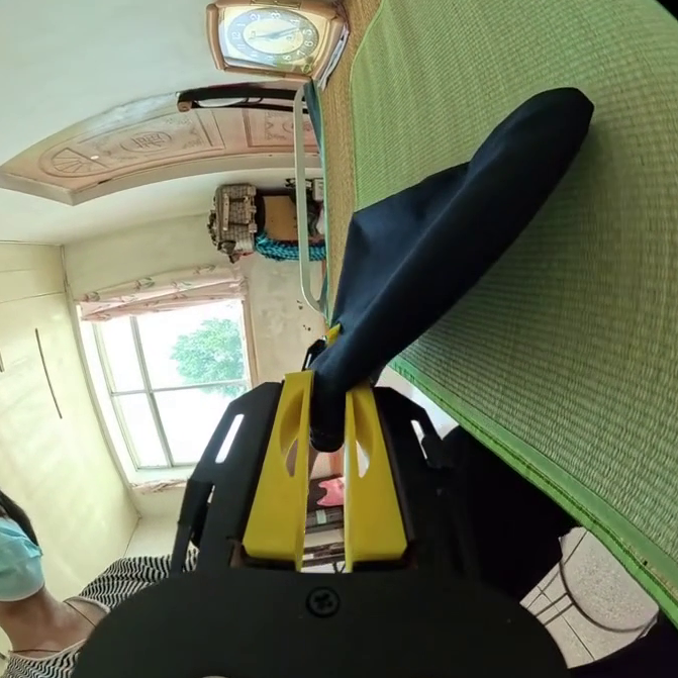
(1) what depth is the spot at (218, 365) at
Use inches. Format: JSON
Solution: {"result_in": 158.6}
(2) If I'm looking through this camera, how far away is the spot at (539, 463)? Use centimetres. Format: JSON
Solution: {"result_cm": 24.9}
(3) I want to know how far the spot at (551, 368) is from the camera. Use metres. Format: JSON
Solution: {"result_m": 0.246}
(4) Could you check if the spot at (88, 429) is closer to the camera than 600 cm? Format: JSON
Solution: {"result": true}
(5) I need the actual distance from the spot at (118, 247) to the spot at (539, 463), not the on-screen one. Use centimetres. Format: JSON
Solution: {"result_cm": 449.5}
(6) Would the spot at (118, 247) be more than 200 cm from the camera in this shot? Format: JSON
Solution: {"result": true}
